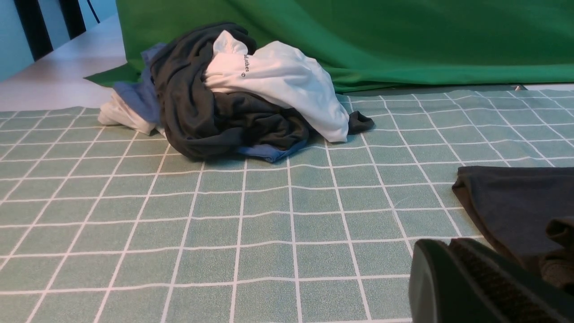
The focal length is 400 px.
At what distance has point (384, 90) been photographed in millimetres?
615

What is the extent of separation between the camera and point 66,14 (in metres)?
1.032

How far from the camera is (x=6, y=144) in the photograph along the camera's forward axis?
1.631 ft

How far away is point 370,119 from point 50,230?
1.223 ft

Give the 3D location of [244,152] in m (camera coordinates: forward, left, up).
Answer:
(0.458, 0.050, 0.016)

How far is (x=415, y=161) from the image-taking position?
1.469ft

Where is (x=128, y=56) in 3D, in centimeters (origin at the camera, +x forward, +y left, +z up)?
(64.6, 25.5, 17.5)

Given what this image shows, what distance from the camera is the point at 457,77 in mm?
612

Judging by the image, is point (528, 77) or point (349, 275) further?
point (528, 77)

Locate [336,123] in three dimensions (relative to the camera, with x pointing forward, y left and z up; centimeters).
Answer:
(48.2, -5.7, 5.1)

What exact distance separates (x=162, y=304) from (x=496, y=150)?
0.387 metres

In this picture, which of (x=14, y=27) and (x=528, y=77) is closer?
(x=528, y=77)

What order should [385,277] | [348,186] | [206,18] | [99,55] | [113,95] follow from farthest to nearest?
[99,55] → [206,18] → [113,95] → [348,186] → [385,277]

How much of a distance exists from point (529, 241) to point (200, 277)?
26.9cm

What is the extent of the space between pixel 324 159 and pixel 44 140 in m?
0.348

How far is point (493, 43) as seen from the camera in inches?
24.04

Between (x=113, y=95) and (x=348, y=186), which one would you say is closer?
(x=348, y=186)

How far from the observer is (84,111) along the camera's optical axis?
576mm

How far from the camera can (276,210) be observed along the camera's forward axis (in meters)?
0.382

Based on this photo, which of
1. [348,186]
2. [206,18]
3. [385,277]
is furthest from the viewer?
[206,18]

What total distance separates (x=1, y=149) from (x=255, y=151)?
0.308 meters

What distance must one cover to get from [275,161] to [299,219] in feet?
0.335

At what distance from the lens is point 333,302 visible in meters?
0.294
